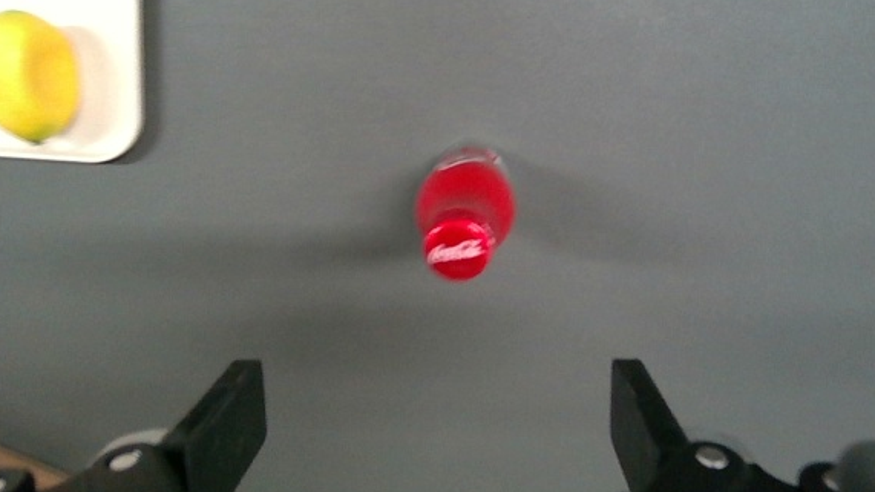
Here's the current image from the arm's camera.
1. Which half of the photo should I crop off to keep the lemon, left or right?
right
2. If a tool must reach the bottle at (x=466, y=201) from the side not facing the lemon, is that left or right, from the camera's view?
right
